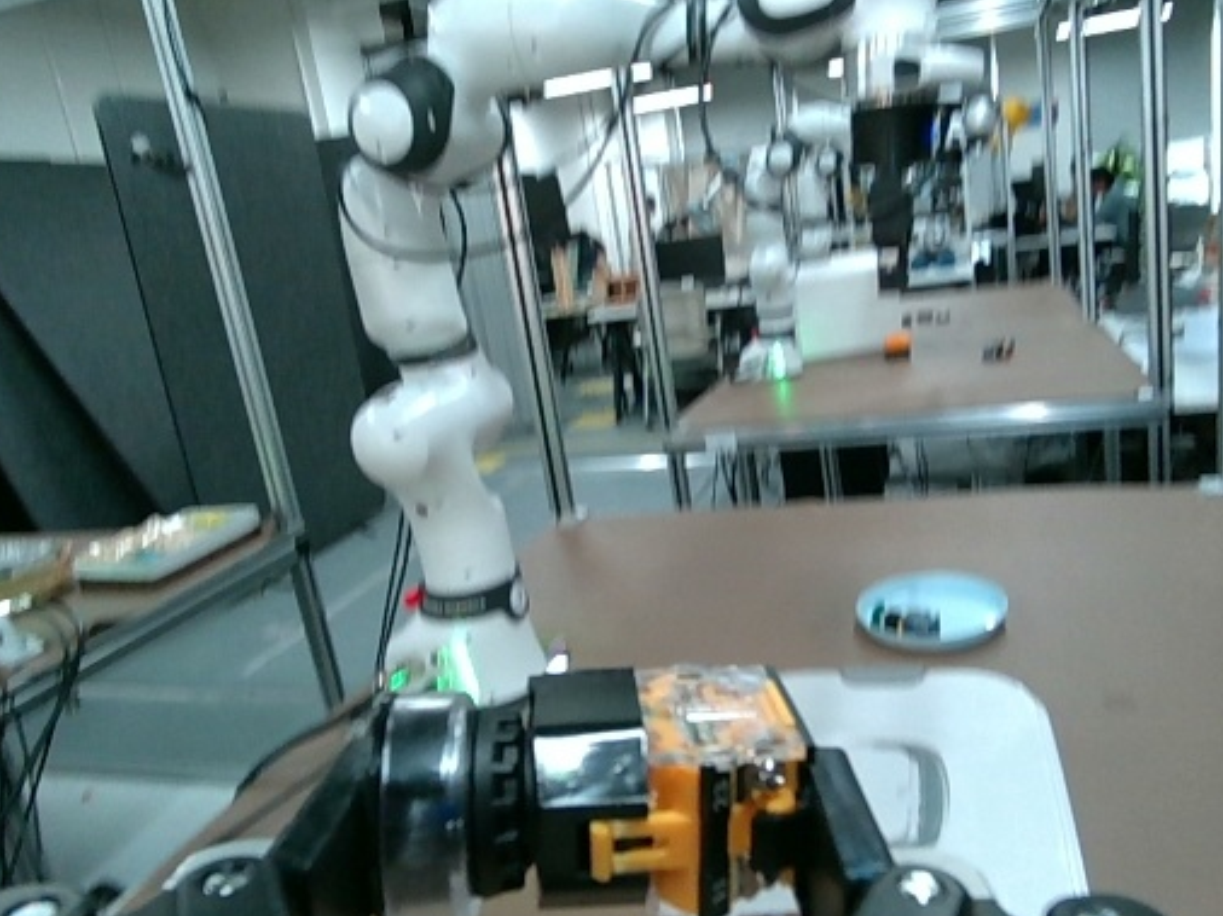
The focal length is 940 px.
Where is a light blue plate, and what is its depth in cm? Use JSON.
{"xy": [936, 607], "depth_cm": 118.4}
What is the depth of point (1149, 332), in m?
2.135
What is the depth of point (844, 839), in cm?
12.4
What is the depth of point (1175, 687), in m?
0.961
